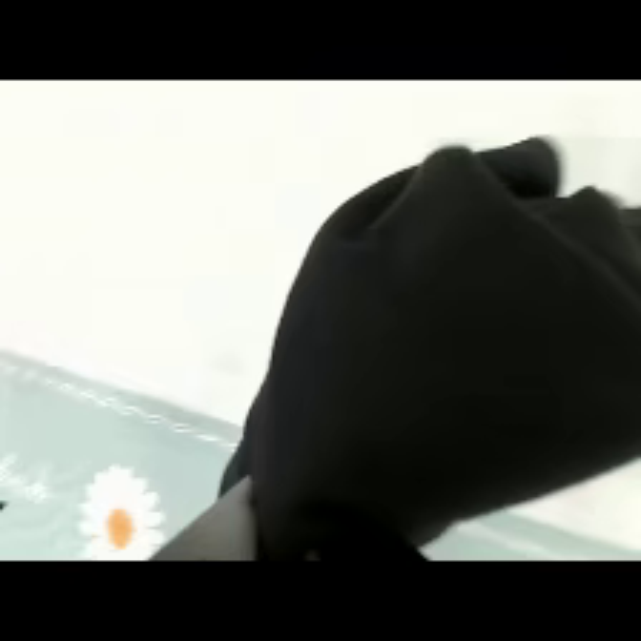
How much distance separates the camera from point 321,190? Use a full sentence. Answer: Point 321,190 has a depth from the camera of 19.6 inches.
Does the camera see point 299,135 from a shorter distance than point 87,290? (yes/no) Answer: yes
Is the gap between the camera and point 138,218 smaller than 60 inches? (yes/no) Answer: yes
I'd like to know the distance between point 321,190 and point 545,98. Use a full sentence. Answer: The vector from point 321,190 to point 545,98 has a length of 6.5 inches.
